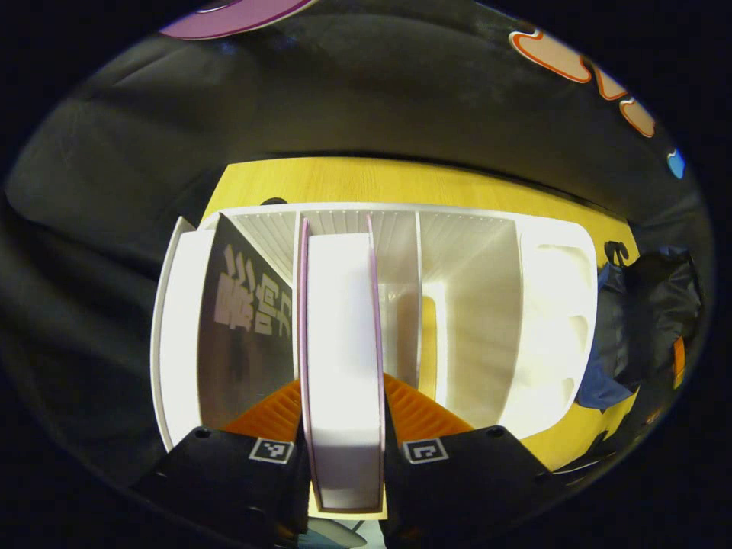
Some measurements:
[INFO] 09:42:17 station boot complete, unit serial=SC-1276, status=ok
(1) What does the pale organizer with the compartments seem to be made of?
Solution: It looks like it is made of plastic.
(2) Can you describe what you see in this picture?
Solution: A gripper with orange fingers holds a white, pink-edged book-like object over a pale compartmented organizer on a yellow wooden surface, with black fabric behind it.
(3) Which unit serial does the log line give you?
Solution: The unit serial in the log line is SC-1276.
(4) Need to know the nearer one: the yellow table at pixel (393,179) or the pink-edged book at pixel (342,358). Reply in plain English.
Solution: The pink-edged book is closer to the camera.
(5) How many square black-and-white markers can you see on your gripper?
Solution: Two markers
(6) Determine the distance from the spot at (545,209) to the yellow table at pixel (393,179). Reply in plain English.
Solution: My estimate is 316 millimetres.
